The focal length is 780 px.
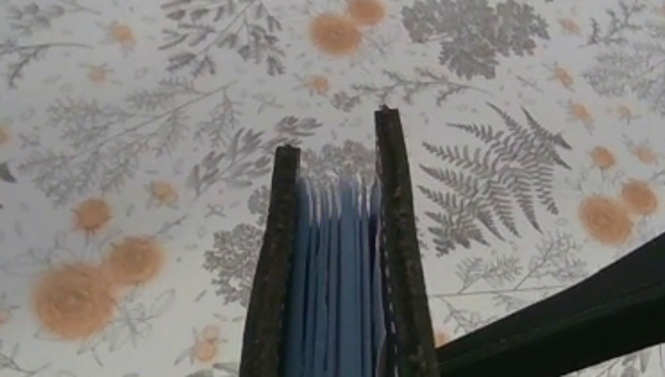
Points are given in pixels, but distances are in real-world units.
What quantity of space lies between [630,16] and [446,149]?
0.258m

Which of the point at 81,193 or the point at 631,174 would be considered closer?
the point at 81,193

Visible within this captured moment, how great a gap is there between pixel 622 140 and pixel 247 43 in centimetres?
29.6

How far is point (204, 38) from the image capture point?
554mm

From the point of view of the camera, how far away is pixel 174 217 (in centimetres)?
46.9

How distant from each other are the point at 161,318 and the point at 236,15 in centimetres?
24.7

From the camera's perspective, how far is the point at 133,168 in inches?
18.93

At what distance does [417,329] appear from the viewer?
2.86 inches

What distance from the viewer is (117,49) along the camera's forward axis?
52.9 centimetres

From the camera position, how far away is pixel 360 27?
597 millimetres

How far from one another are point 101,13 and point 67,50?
0.042m

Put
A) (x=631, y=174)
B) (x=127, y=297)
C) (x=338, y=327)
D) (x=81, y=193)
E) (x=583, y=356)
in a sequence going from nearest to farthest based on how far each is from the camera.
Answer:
(x=338, y=327), (x=583, y=356), (x=127, y=297), (x=81, y=193), (x=631, y=174)

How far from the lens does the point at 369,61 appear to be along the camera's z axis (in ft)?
1.904

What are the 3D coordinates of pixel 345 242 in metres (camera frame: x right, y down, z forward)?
(0.001, 0.006, 0.090)

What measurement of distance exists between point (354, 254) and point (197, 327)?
1.189 ft

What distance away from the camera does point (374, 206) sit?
0.312 feet

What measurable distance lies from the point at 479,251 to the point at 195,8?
0.268 metres

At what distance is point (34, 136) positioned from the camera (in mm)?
476

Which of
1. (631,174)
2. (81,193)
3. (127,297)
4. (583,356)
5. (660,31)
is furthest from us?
(660,31)

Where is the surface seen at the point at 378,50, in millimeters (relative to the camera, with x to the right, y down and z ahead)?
(34, -103, 589)

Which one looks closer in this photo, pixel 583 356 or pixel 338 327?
pixel 338 327

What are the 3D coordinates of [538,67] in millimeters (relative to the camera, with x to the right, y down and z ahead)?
(164, -96, 623)
